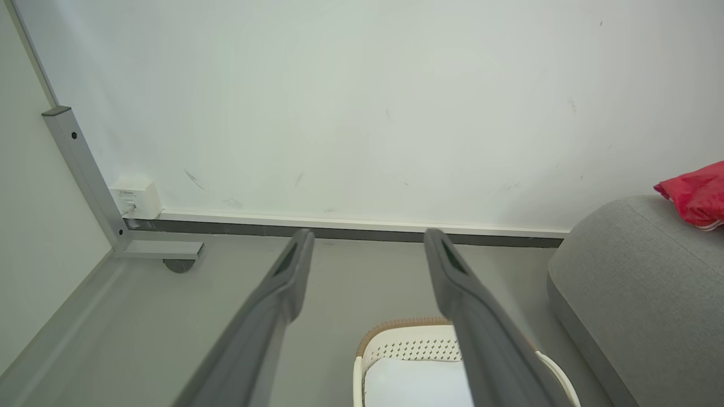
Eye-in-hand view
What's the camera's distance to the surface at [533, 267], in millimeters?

Roughly 815 mm.

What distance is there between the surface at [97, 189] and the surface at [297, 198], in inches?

Close to 16.5 in.

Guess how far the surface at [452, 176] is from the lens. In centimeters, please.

The surface at [452, 176] sits about 73.2 cm away.

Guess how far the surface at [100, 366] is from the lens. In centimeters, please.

Close to 48.5 cm.

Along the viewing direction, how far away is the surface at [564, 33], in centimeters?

54.2 cm, roughly.

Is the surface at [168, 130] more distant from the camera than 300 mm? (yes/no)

Yes

